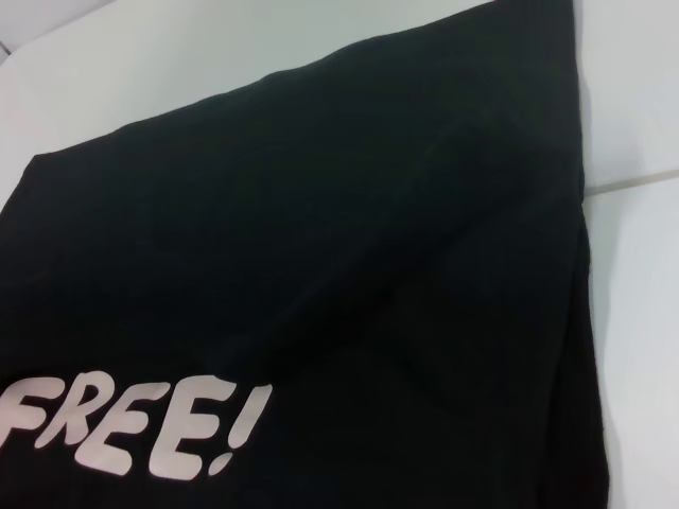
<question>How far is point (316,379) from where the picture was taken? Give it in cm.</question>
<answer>30.7cm</answer>
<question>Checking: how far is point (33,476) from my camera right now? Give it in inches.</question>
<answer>13.9in</answer>
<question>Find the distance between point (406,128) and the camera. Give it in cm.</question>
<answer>40.9cm</answer>
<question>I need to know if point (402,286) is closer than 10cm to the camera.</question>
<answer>no</answer>
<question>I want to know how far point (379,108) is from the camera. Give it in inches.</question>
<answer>17.2in</answer>
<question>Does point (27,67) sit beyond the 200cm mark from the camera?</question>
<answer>no</answer>
